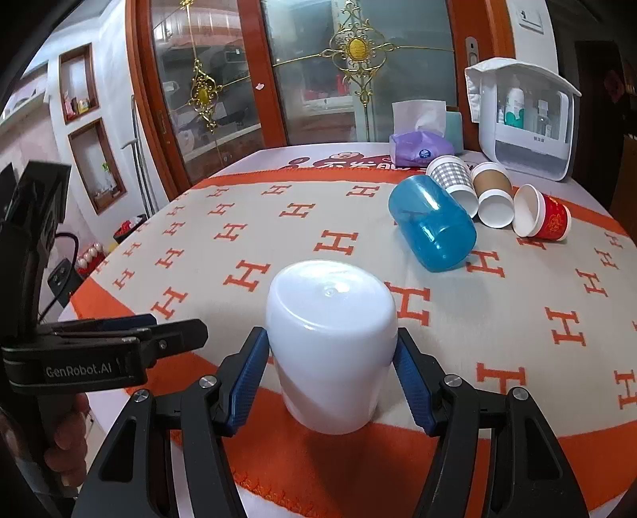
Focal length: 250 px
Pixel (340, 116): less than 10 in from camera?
no
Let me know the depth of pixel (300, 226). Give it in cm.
~33.5 cm
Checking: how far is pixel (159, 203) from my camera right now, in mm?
~1231 mm
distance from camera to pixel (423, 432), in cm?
~12.6 cm
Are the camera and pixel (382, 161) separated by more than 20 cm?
yes
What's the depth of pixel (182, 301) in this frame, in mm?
~253 mm
